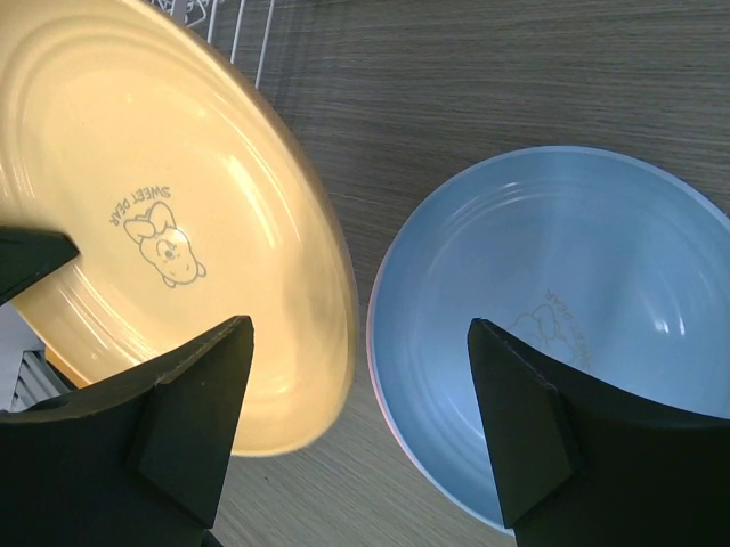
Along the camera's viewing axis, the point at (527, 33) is 27 cm out.
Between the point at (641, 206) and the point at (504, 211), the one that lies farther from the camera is the point at (504, 211).
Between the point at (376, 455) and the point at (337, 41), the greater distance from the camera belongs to the point at (337, 41).
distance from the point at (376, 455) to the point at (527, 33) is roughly 29 cm
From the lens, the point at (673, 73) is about 23 cm away.
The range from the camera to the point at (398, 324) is 29 cm.
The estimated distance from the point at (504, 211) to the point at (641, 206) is 7 cm.
